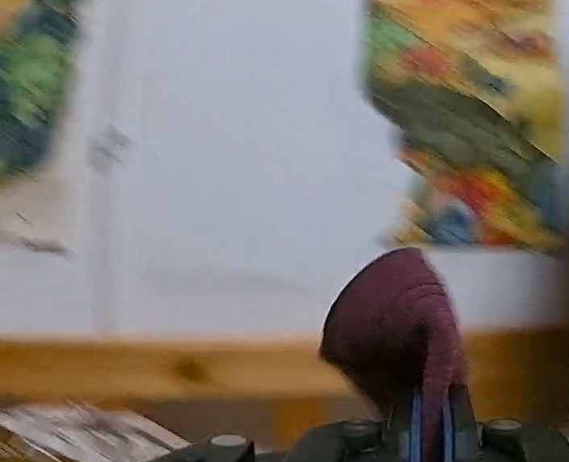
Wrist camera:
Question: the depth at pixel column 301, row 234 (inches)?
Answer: around 25.0 inches

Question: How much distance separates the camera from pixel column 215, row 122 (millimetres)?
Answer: around 630 millimetres

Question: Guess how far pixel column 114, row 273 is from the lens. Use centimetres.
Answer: around 61.3 centimetres

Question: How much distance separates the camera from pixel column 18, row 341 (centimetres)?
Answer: around 53.8 centimetres

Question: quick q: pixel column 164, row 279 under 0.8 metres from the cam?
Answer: yes

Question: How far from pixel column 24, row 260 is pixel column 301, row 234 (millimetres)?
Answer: around 304 millimetres

